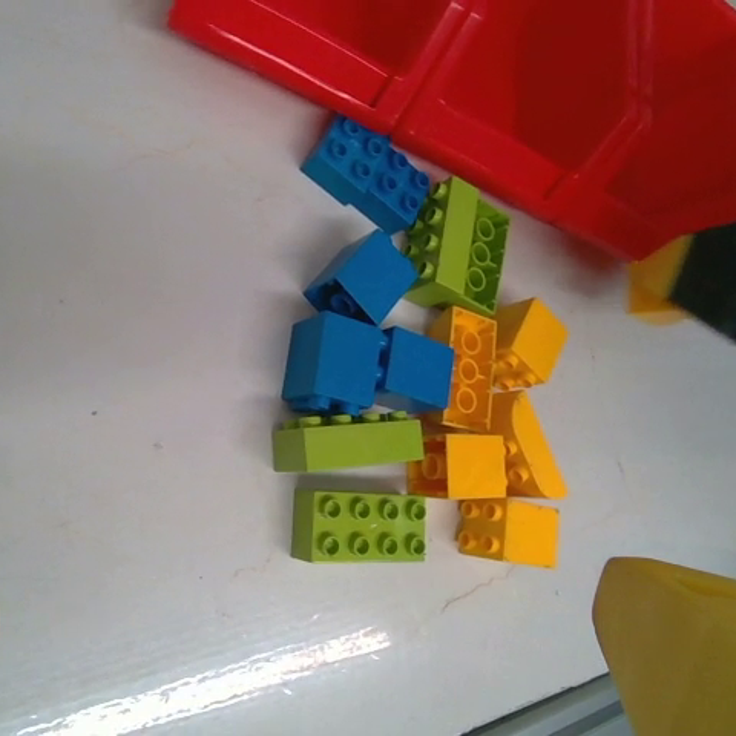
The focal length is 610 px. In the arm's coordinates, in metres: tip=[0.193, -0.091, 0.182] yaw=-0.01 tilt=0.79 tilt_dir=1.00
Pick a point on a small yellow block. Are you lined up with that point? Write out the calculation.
Small yellow block: pixel (505, 529)
Where the gripper would land, going straight down: (92, 528)
Offset right in the image ≈ 0.194 m
Offset up in the image ≈ -0.007 m
Image right, in the arm's axes = (cos(yaw), sin(yaw)) = (cos(-0.01), sin(-0.01)) = (1.000, -0.010)
Image up, in the arm's axes = (-sin(yaw), cos(yaw)) = (0.010, 1.000)
Move = offset right × image right + offset up × image up = 0.194 × (1.000, -0.010) + (-0.007) × (0.010, 1.000) = (0.194, -0.009) m
New position = tip + move = (0.193, -0.091) + (0.194, -0.009) = (0.387, -0.100) m
Distance to move = √(0.194² + (-0.009)²) = 0.194 m
Lined up (within 0.02 m)? 0.194 ≥ 0.02, so no
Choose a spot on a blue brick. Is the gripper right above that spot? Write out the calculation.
Blue brick: pixel (335, 351)
Where the gripper would land, going straight down: (92, 528)
Offset right in the image ≈ 0.095 m
Offset up in the image ≈ 0.074 m
Image right, in the arm's axes = (cos(yaw), sin(yaw)) = (cos(-0.01), sin(-0.01)) = (1.000, -0.010)
Image up, in the arm's axes = (-sin(yaw), cos(yaw)) = (0.010, 1.000)
Move = offset right × image right + offset up × image up = 0.095 × (1.000, -0.010) + 0.074 × (0.010, 1.000) = (0.096, 0.073) m
New position = tip + move = (0.193, -0.091) + (0.096, 0.073) = (0.289, -0.018) m
Distance to move = √(0.096² + 0.073²) = 0.121 m
Lined up (within 0.02 m)? 0.121 ≥ 0.02, so no
